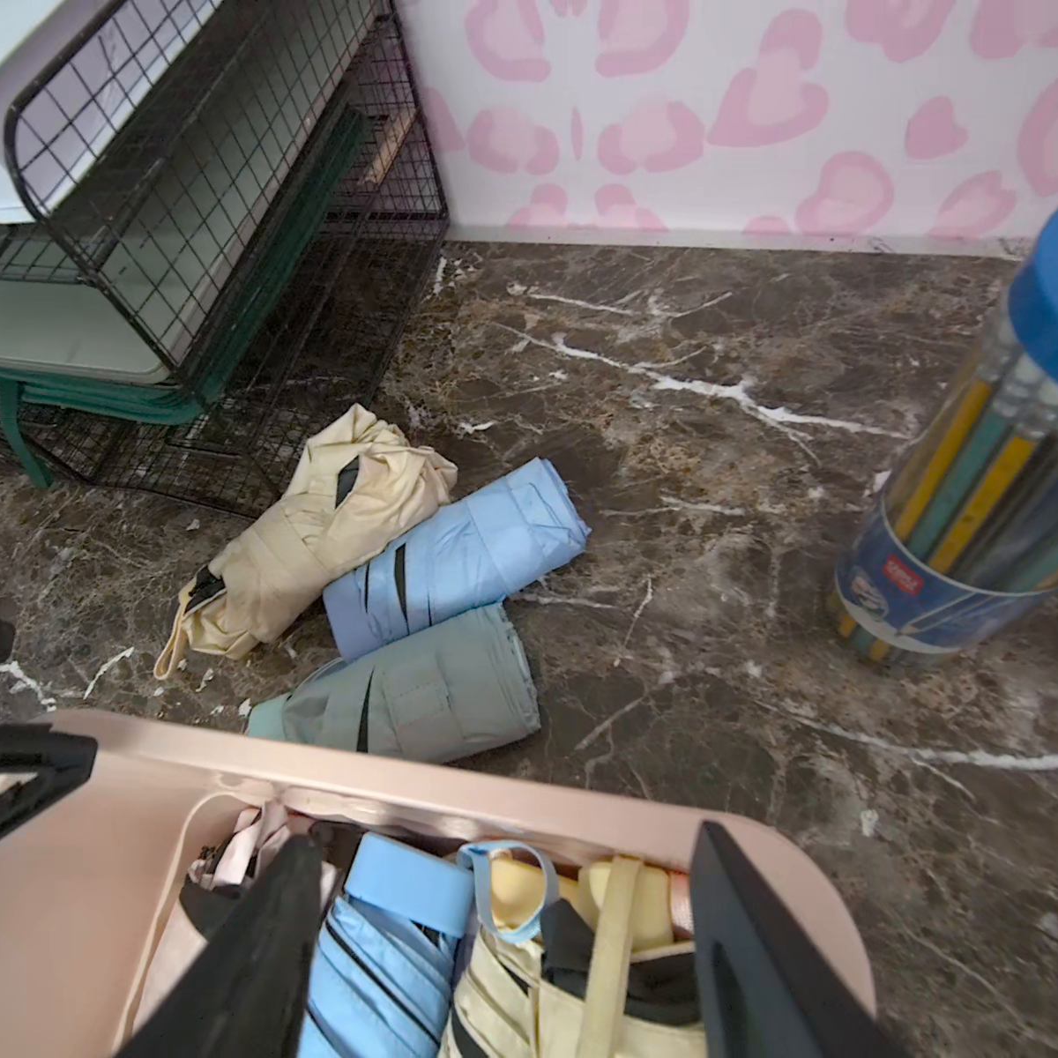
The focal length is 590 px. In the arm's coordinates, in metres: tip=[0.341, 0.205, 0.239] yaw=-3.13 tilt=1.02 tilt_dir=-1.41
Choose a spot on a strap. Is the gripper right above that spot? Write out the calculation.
Strap: pixel (610, 960)
Spot straight below the gripper: (575, 894)
Error right in the picture ≈ 0.011 m
Error up in the picture ≈ -0.016 m
Picture right, in the arm's axes = (cos(yaw), sin(yaw)) = (cos(-3.13), sin(-3.13)) = (-1.000, -0.012)
Picture up, in the arm's axes = (-sin(yaw), cos(yaw)) = (0.012, -1.000)
Move = error right × picture right + error up × picture up = 0.011 × (-1.000, -0.012) + (-0.016) × (0.012, -1.000) = (-0.011, 0.016) m
New position = tip + move = (0.341, 0.205) + (-0.011, 0.016) = (0.330, 0.221) m
Distance to move = √((-0.011)² + 0.016²) = 0.019 m
Lined up (within 0.02 m)? 0.019 < 0.02, so yes
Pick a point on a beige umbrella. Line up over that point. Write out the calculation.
Beige umbrella: pixel (310, 538)
Spot straight below the gripper: (575, 894)
Error right in the picture ≈ -0.142 m
Error up in the picture ≈ 0.168 m
Picture right, in the arm's axes = (cos(yaw), sin(yaw)) = (cos(-3.13), sin(-3.13)) = (-1.000, -0.012)
Picture up, in the arm's axes = (-sin(yaw), cos(yaw)) = (0.012, -1.000)
Move = error right × picture right + error up × picture up = -0.142 × (-1.000, -0.012) + 0.168 × (0.012, -1.000) = (0.144, -0.166) m
New position = tip + move = (0.341, 0.205) + (0.144, -0.166) = (0.485, 0.039) m
Distance to move = √(0.144² + (-0.166)²) = 0.220 m
Already lined up (within 0.02 m)? 0.220 ≥ 0.02, so no
